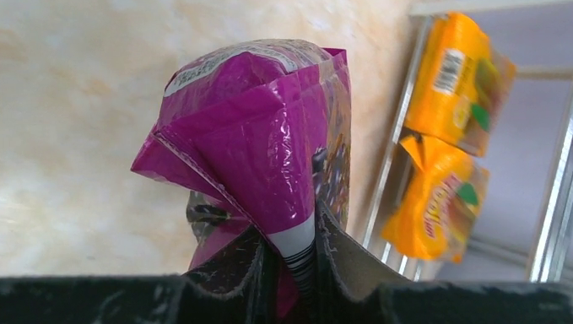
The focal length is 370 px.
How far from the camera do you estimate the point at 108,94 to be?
0.739 feet

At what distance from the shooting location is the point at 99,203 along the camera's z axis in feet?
0.77

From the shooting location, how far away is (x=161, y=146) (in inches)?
4.53

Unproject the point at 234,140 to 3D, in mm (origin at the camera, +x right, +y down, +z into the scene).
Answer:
(-14, -6, 98)

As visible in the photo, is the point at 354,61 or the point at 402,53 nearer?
the point at 354,61

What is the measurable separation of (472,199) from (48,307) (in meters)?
0.47

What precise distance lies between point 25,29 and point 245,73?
0.15 metres

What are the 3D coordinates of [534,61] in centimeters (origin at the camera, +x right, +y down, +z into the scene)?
(36.5, -14.8, 50.8)

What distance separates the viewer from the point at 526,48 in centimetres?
51.0

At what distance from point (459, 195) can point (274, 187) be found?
0.38 meters

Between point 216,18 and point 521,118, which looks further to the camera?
point 521,118

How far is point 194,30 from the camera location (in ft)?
0.83

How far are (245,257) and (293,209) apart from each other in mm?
19

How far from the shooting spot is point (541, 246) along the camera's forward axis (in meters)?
0.29

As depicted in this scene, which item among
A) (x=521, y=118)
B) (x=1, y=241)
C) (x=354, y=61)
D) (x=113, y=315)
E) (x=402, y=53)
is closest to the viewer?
(x=113, y=315)

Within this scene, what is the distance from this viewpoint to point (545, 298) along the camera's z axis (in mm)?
31

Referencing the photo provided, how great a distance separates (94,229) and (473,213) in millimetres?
407

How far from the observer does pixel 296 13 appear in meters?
0.31

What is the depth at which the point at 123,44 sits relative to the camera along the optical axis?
226mm

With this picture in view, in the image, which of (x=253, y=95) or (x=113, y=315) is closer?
(x=113, y=315)

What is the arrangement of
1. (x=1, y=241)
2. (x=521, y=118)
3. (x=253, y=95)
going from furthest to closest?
1. (x=521, y=118)
2. (x=1, y=241)
3. (x=253, y=95)

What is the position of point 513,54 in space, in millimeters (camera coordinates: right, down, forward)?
(342, -162, 523)

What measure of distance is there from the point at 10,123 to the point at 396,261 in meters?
0.40
